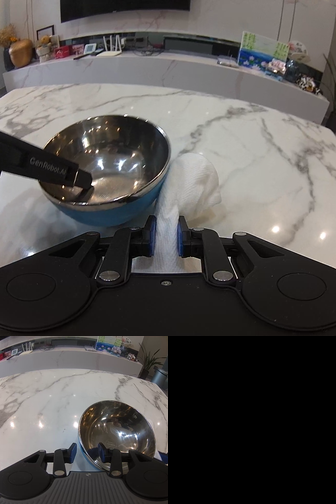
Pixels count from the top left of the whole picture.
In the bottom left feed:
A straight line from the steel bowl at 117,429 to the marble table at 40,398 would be 221mm long.
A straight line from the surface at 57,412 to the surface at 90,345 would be 1562mm long.
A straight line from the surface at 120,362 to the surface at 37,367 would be 1221mm long.
